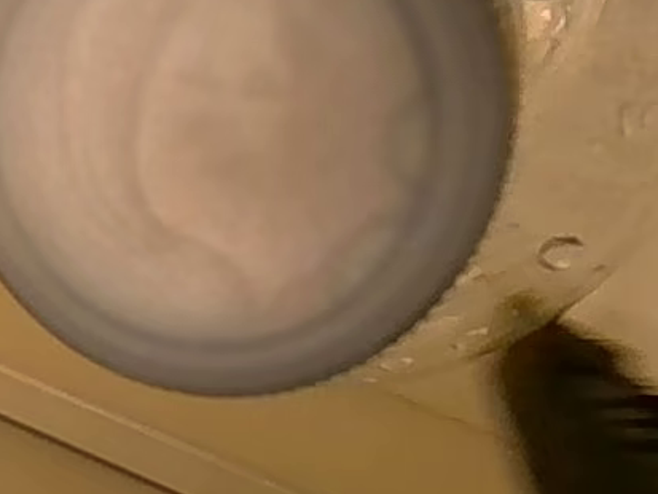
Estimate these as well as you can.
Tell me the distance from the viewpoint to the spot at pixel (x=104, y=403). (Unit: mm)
207 millimeters
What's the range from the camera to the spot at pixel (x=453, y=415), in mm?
252 millimeters
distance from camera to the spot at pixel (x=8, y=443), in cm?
19.5 centimeters
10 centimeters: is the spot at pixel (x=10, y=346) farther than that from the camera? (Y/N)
Y
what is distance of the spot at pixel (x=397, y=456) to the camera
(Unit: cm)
22.8 centimeters
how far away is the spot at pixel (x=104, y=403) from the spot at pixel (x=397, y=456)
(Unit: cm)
6.5 centimeters
